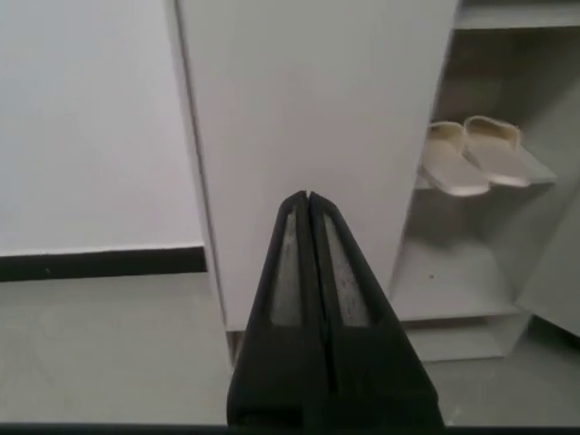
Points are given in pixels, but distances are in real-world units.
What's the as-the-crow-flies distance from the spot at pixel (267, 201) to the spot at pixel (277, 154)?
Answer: 0.065 m
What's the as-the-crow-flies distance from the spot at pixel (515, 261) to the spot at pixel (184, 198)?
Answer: 0.641 m
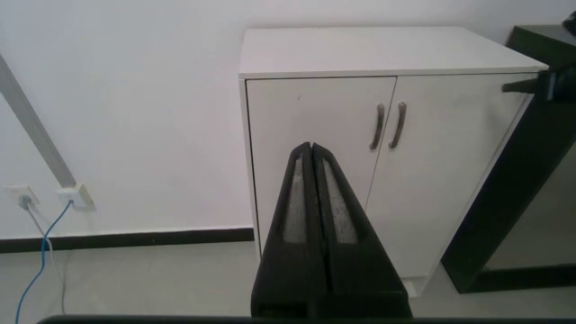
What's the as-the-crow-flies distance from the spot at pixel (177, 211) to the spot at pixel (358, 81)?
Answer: 0.830 m
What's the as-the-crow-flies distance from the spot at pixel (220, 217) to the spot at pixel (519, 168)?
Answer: 0.932 m
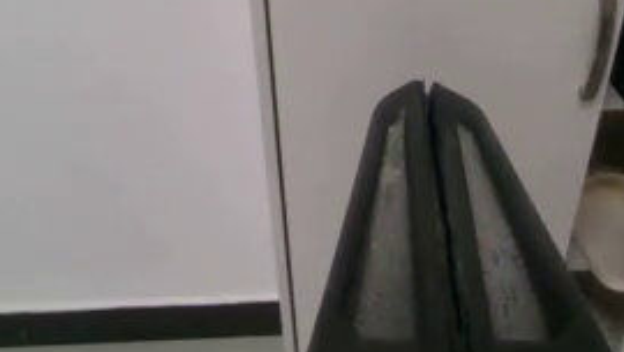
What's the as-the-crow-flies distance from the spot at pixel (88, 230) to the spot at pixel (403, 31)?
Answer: 0.669 m
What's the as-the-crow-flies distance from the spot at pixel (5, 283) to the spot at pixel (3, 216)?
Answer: 0.134 m
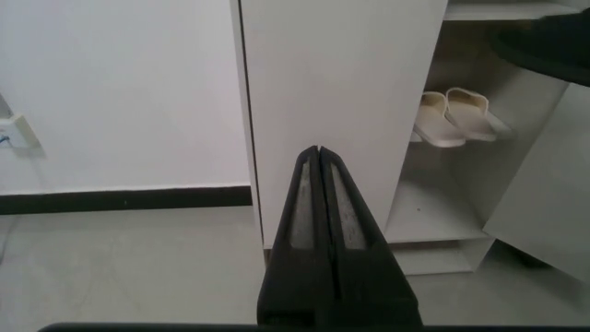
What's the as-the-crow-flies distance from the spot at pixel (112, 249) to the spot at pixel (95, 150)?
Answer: 0.272 m
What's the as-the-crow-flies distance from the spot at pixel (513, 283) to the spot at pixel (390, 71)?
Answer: 0.695 m
